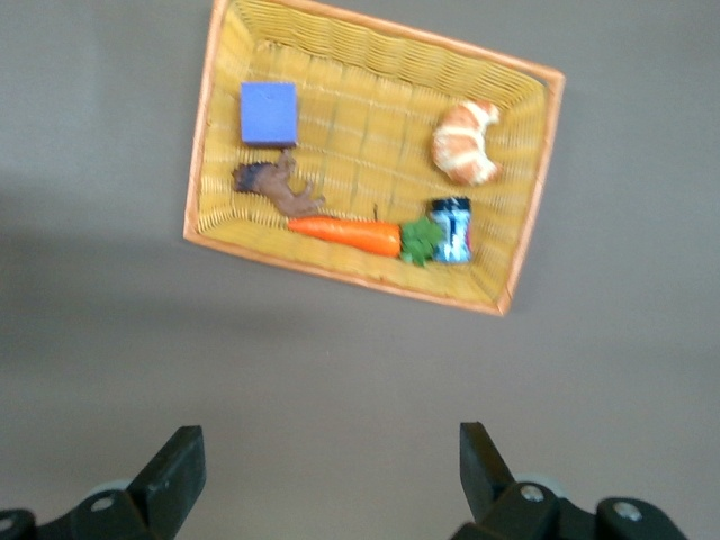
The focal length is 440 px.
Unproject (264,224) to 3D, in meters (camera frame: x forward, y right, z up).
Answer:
(0.551, -0.123, 0.060)

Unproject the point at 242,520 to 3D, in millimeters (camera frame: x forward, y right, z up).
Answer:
(606, -169, -349)

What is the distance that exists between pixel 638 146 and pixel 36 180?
768mm

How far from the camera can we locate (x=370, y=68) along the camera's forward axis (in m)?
0.529

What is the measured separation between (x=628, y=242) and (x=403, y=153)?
12.81 inches

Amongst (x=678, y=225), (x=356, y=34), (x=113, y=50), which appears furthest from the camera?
(x=678, y=225)

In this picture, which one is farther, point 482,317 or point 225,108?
point 482,317

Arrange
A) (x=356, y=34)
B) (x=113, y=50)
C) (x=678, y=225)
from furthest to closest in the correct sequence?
(x=678, y=225) → (x=113, y=50) → (x=356, y=34)

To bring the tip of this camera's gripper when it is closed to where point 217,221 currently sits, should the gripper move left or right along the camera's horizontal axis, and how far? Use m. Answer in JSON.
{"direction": "left", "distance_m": 0.163}

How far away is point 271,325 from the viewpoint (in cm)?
57.2

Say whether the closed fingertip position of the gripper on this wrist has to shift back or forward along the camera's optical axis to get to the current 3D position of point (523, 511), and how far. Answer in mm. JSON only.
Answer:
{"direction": "back", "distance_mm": 66}

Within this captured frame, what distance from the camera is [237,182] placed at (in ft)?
1.724

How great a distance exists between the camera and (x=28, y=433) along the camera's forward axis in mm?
575

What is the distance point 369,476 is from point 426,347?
0.202 m

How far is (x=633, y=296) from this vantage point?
59.0cm

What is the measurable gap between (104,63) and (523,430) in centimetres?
72.4

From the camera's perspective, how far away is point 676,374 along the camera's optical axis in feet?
1.991

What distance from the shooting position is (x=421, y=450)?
60.6cm

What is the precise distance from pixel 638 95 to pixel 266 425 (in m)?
0.653

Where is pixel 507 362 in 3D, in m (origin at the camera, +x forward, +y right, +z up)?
(0.595, 0.199, -0.125)

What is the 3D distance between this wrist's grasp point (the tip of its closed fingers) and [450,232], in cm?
39.7

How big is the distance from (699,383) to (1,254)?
95.3 centimetres

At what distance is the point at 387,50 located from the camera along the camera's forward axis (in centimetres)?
49.5

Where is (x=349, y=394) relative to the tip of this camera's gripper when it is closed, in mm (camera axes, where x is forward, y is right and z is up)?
(425, -7, -106)

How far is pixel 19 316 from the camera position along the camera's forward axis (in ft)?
1.828

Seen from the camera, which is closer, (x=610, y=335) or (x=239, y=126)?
(x=239, y=126)

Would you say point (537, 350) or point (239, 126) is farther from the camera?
point (537, 350)
